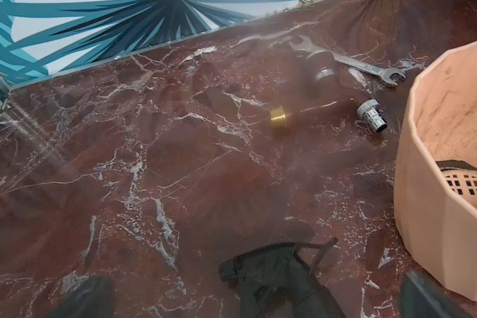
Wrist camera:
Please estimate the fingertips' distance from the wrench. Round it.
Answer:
31 cm
